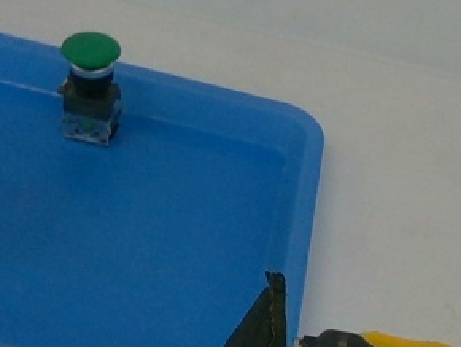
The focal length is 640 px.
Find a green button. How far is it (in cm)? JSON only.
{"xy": [91, 51], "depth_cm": 42.0}
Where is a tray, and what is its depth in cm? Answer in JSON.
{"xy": [48, 260], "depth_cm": 38.0}
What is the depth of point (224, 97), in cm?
49.0
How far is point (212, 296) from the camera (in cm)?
38.9
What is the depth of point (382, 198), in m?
0.495
